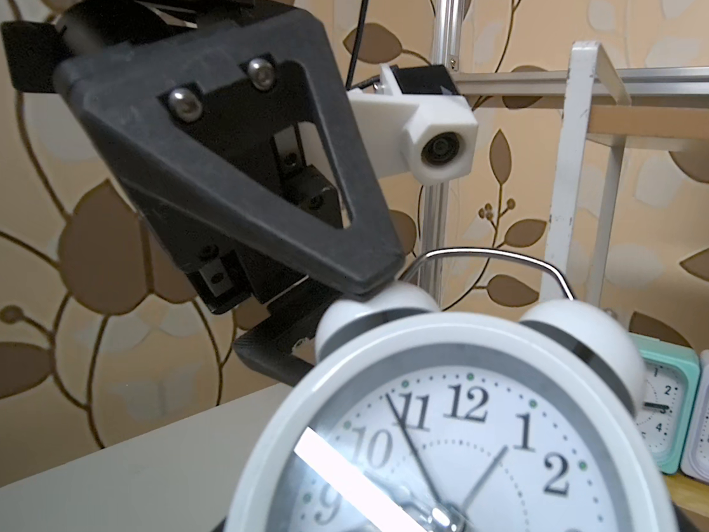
From the camera's point of view, is point (411, 325) or point (434, 241) farther away?
(1) point (411, 325)
(2) point (434, 241)
=> 2
Is it more than 90 cm from the camera to point (561, 64)?
(1) No
(2) Yes
=> 1
Range to point (70, 489)?
(1) 92.0 cm
(2) 45.3 cm
=> 2
Which is the more faraway one, point (78, 351) or point (204, 482)?
(1) point (204, 482)
(2) point (78, 351)
=> 2
What's the as-the-crow-flies distance from point (78, 351) to point (561, 64)?
(1) 71.0 cm
(2) 161.9 cm
(3) 107.2 cm
=> 1
Please report the distance between the lens and point (180, 154).
(1) 21.1 cm
(2) 10.9 cm
=> 2
